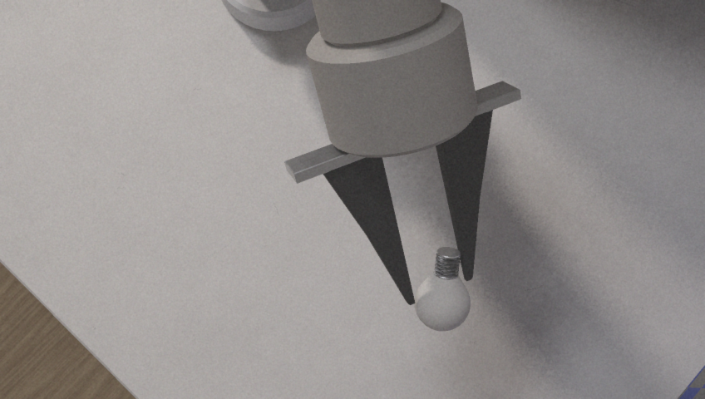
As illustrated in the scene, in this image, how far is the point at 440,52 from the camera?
0.360 meters

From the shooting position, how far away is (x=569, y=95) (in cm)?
71.4

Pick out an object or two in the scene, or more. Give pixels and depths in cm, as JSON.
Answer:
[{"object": "bulb", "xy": [443, 293], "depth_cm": 44.7}]

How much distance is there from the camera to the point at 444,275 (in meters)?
0.449

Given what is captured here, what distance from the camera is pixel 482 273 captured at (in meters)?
0.681

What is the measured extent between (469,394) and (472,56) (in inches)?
11.53

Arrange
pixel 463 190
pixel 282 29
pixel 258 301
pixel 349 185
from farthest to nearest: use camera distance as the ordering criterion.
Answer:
pixel 282 29, pixel 258 301, pixel 463 190, pixel 349 185

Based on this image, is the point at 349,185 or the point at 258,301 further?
the point at 258,301

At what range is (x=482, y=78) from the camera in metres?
0.717

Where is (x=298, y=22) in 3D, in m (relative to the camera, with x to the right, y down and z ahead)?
(-0.047, -0.157, 0.714)

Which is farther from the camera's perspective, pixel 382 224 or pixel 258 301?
pixel 258 301

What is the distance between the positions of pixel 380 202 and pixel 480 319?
0.291 metres

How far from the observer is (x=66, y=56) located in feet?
2.354

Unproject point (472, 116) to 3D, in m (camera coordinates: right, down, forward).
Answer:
(0.058, -0.040, 0.388)

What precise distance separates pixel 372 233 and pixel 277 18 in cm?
33.2

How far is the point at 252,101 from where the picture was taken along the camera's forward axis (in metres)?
0.710

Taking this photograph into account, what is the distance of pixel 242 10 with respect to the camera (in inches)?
27.33
